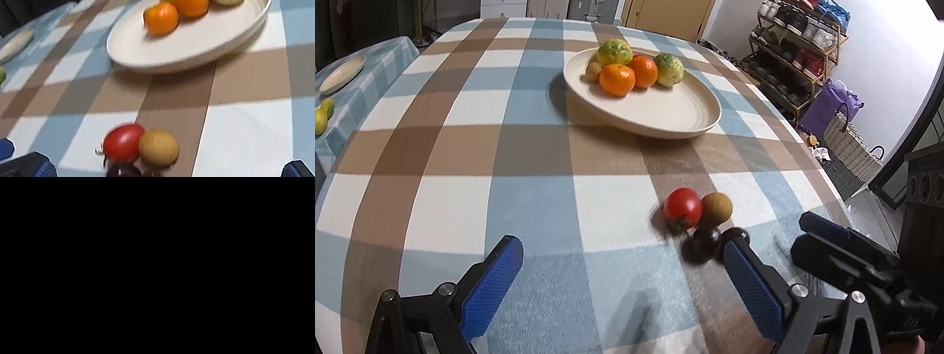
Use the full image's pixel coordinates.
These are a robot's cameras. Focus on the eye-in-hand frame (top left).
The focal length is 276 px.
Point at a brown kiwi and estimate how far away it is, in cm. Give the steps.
Location: (159, 146)
Endpoints: (139, 149), (179, 149)
Apparent span = 179 - 139 = 40 px
Real span ≈ 2.8 cm
Distance from the camera = focal length * real span / apparent span = 276 * 2.8 / 40 = 19.3 cm
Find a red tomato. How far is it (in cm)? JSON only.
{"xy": [122, 141], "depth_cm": 20.0}
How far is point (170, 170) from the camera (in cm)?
19.1
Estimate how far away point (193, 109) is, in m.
0.228
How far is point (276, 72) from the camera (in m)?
0.219
